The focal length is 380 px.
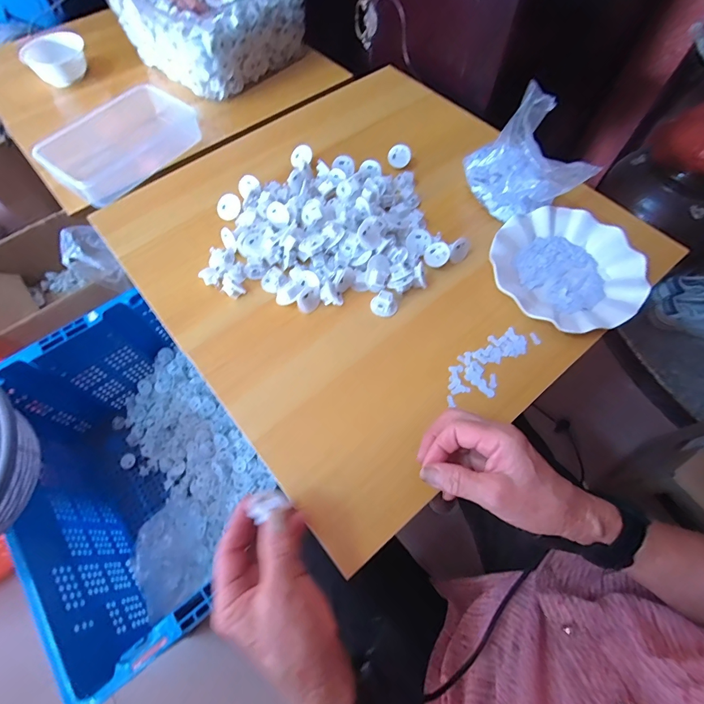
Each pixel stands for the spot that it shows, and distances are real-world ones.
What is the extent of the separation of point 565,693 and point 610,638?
0.077 meters

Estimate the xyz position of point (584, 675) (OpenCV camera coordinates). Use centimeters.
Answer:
(18.1, 25.2, 29.7)

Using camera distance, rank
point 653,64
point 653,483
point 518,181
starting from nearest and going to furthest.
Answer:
1. point 518,181
2. point 653,483
3. point 653,64

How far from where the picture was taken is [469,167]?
53.7 centimetres

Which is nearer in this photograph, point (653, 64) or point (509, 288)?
point (509, 288)

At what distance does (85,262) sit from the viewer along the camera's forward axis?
2.716 feet

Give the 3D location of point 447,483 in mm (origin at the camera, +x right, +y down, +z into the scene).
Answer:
(78, 107, 310)

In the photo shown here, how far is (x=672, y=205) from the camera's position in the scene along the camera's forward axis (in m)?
0.894

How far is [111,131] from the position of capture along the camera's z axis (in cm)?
73.0

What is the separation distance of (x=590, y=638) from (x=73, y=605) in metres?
0.697

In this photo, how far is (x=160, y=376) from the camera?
899mm

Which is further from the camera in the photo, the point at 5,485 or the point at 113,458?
the point at 113,458

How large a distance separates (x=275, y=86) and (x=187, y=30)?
0.197 m

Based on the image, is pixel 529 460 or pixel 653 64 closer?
pixel 529 460

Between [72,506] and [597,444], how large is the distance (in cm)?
116.2

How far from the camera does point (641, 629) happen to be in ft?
1.032

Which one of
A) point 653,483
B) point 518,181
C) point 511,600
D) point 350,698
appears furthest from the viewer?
point 653,483

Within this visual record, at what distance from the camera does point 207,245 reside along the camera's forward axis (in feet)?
1.753

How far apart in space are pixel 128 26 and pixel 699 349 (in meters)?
1.476

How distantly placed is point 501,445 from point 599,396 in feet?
2.751

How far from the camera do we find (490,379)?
0.430m

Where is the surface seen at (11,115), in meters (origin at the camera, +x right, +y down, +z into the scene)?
(-0.665, -0.461, 0.744)

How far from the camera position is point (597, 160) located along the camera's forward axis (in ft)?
3.550
